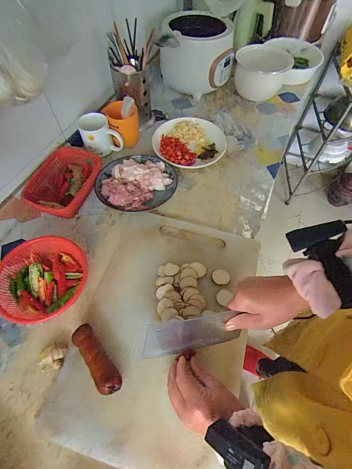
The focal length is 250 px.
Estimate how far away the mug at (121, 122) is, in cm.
70.2
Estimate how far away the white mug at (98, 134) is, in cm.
68.0
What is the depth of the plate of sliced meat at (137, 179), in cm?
63.0
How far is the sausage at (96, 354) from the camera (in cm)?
43.0
